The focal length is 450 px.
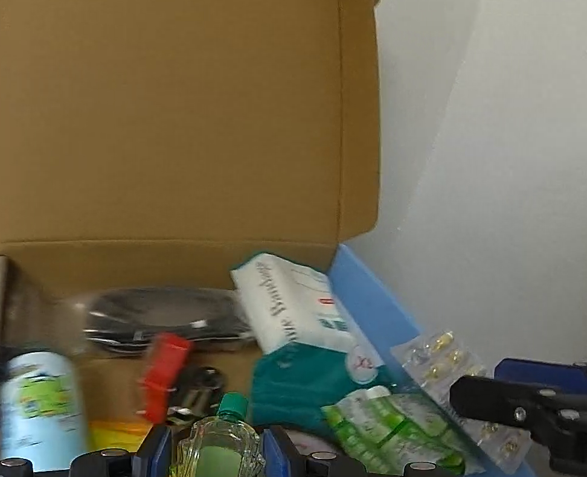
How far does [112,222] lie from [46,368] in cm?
12.0

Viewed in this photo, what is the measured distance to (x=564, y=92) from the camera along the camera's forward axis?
1.341 feet

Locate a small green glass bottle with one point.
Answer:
(218,464)

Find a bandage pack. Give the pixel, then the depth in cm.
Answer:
[301, 322], 27.7 cm

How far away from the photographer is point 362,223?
0.34 metres

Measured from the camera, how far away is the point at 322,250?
36.4 centimetres

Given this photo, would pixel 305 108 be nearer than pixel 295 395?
No

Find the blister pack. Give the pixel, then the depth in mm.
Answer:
[435, 363], 204 mm

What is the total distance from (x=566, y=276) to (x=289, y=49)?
347 mm

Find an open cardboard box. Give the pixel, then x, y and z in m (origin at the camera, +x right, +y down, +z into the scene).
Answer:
[127,86], at (-0.105, -0.106, 0.277)

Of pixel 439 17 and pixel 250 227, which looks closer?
pixel 250 227

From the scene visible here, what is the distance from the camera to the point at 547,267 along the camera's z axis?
1.430 ft

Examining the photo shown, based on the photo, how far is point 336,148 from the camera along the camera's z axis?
363 millimetres

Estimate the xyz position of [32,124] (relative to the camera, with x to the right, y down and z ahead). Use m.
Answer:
(-0.159, -0.079, 0.247)

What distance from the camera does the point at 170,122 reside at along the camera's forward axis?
294 millimetres

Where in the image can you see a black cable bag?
(163,315)

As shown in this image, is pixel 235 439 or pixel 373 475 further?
pixel 235 439

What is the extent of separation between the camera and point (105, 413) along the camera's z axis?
206 millimetres

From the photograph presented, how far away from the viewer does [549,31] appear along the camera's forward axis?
1.349 feet

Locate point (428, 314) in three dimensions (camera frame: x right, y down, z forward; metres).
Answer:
(0.177, 0.092, 0.569)

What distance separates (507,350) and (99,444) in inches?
17.57

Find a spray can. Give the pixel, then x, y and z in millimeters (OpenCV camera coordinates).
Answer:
(42, 400), at (-108, 67, 165)

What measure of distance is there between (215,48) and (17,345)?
9.37 inches
